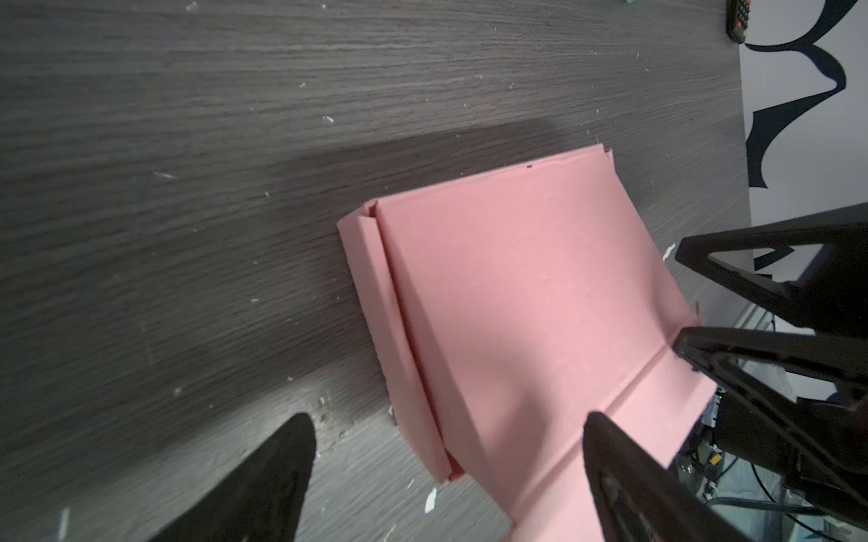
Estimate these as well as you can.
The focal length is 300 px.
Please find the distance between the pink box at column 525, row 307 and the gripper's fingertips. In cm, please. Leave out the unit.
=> 5.0
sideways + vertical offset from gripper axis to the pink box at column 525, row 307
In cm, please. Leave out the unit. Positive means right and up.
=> (3.2, 2.1)
